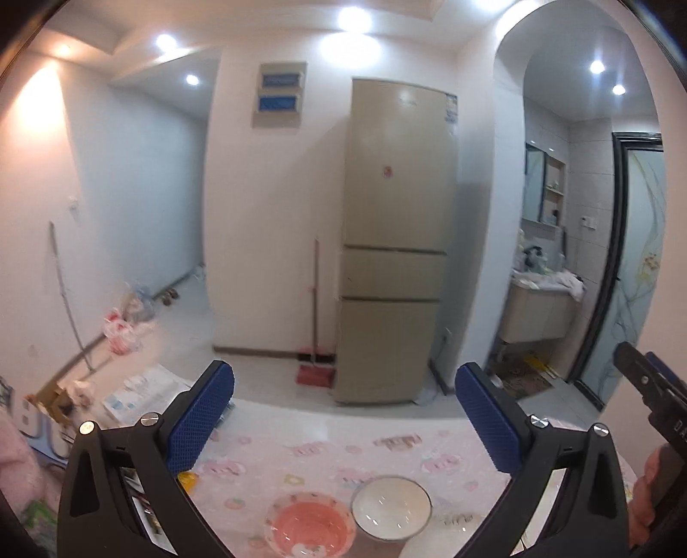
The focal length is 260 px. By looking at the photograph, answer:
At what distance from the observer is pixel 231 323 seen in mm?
1780

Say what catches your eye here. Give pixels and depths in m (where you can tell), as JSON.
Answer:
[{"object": "pink cartoon tablecloth", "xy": [344, 442], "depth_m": 0.449}, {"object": "beige fridge", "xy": [397, 241], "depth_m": 1.171}, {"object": "white bowl", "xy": [392, 507], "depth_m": 0.303}, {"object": "pink patterned bowl", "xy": [310, 525]}, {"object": "washbasin alcove", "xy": [541, 301], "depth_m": 1.383}]

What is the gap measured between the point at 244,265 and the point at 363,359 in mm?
961

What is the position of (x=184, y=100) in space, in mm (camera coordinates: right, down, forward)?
(-1828, -2165, 2074)

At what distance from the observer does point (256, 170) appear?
147.9cm

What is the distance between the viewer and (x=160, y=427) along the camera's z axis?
0.200 ft

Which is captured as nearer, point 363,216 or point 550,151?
point 363,216

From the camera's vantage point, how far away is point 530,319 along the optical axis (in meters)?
1.429

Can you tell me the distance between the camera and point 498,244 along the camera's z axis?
127.1cm

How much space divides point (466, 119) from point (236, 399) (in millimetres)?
1890

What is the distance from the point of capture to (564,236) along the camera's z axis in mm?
1682

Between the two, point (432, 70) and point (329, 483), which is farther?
point (432, 70)

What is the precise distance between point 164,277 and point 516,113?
3.794 metres

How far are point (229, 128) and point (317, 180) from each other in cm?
71.0

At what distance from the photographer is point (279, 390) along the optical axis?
155.8cm

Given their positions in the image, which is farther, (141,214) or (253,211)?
(141,214)

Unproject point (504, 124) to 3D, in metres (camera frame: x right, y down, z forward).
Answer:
(0.909, -0.906, 1.055)

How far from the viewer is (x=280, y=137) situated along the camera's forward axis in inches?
56.16
